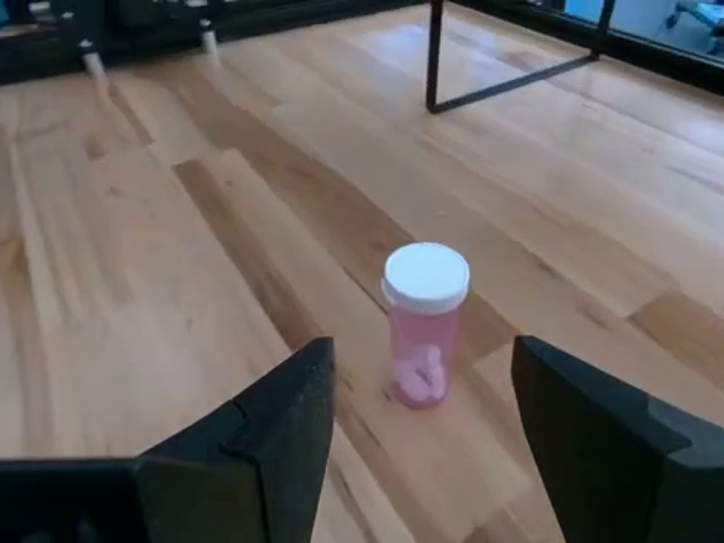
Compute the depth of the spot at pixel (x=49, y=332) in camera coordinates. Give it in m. 0.22 metres.
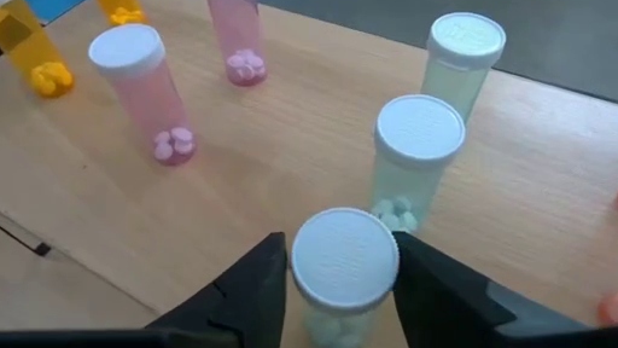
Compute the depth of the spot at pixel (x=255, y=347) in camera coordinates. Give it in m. 0.07 metres.
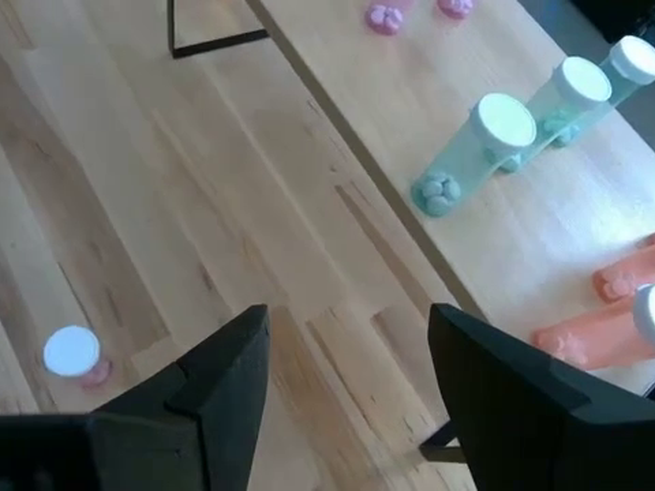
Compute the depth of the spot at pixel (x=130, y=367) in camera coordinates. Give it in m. 0.29 metres.
